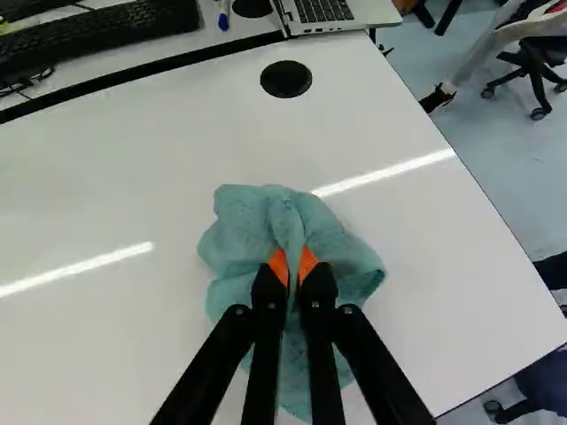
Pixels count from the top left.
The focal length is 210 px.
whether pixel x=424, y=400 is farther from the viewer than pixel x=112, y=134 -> no
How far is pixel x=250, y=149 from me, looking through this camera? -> 31.8 cm
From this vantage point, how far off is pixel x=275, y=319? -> 11.7 cm
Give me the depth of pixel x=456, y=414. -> 81.5 cm
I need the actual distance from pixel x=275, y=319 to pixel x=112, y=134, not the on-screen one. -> 39.4 cm
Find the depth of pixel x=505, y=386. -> 84.0 cm
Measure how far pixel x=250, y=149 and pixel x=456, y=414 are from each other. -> 125.1 cm
